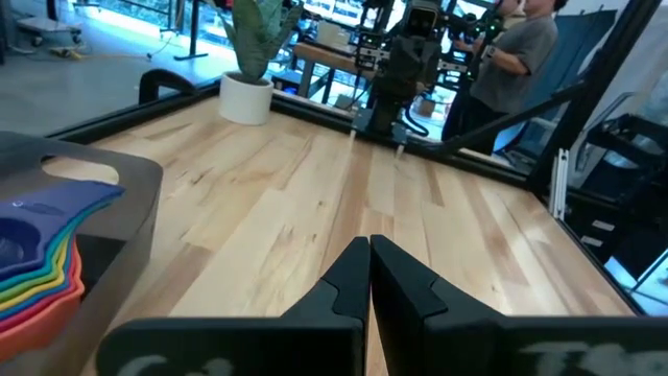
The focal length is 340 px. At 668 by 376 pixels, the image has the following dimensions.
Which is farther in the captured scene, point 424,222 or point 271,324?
point 424,222

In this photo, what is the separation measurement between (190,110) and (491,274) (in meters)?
0.595

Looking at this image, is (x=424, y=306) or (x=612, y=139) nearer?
(x=424, y=306)

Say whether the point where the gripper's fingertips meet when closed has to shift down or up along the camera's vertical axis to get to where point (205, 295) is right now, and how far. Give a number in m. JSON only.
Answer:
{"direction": "down", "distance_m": 0.066}

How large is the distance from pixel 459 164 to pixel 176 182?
598 mm

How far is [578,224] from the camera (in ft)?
2.775

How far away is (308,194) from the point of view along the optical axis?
49.1 cm

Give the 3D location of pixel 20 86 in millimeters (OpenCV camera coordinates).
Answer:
(-2203, -740, 2333)

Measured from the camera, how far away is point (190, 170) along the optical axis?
17.83 inches

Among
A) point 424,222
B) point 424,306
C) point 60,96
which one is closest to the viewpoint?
point 424,306

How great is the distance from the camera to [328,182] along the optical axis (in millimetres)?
544

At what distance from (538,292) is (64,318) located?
0.476 m

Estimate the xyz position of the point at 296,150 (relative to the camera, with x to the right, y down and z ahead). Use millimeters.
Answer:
(-73, -76, 625)

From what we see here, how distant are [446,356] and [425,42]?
0.594 metres

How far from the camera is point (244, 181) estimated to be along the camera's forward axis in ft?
1.552

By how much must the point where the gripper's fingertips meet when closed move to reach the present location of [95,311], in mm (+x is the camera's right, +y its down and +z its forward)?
(-163, 56, 102)

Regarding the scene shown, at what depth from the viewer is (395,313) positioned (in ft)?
0.247

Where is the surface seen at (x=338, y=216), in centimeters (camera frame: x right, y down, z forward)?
(0.3, 3.3, 46.0)

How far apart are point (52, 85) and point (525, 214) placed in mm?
3193

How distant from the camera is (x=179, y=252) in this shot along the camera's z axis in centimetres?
31.3

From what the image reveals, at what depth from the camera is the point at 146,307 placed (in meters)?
0.251

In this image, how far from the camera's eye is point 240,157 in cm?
53.4

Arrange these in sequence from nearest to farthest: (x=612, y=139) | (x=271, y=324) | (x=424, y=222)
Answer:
1. (x=271, y=324)
2. (x=424, y=222)
3. (x=612, y=139)

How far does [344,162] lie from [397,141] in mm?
173

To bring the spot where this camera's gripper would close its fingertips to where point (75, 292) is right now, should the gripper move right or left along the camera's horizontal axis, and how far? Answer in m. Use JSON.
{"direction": "left", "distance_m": 0.162}

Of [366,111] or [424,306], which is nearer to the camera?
[424,306]

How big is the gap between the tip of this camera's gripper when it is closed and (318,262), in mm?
260
